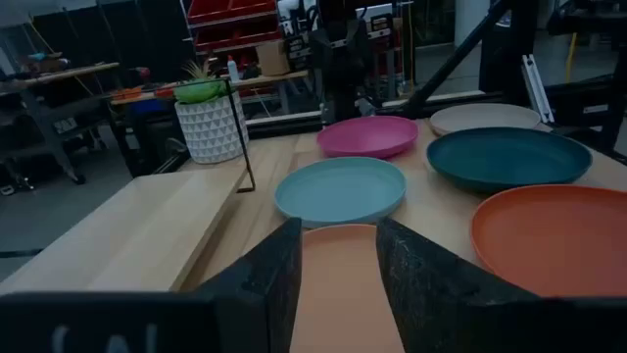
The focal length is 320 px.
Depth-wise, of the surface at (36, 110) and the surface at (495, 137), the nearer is the surface at (495, 137).
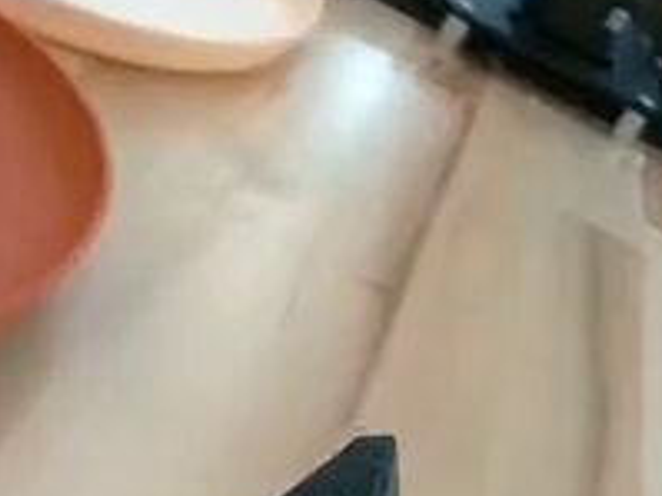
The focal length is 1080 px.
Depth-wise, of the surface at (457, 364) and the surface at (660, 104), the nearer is the surface at (457, 364).
